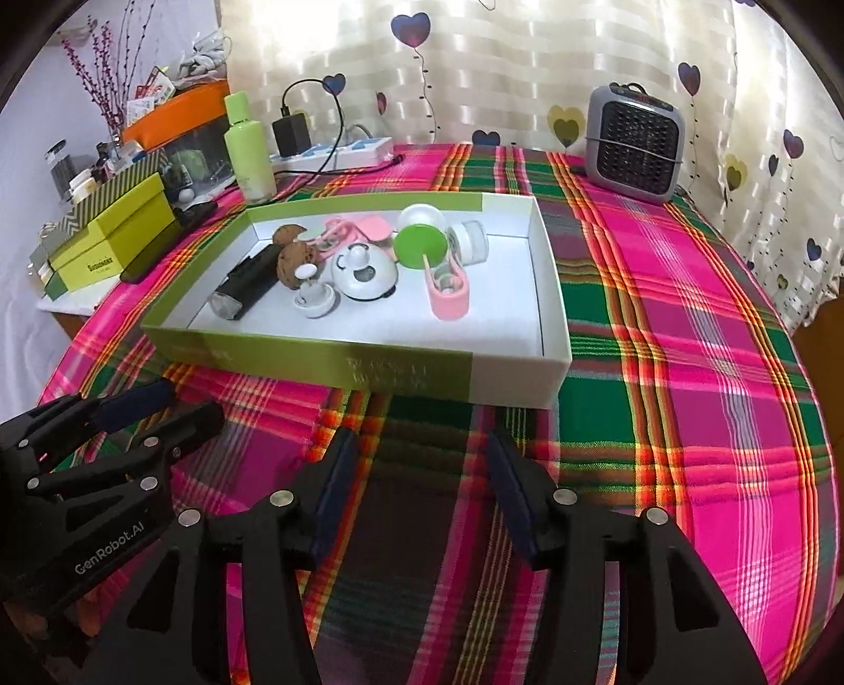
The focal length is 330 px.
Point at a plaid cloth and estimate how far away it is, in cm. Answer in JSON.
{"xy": [687, 408], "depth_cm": 12.4}
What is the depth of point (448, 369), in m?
0.12
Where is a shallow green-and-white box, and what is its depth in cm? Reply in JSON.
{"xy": [488, 369], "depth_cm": 12.0}
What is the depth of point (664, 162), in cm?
23.2
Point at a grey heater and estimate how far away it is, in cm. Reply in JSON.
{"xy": [634, 131], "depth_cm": 23.0}
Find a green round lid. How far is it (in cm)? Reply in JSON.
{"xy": [414, 241], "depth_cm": 19.0}
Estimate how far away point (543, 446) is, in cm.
12.5
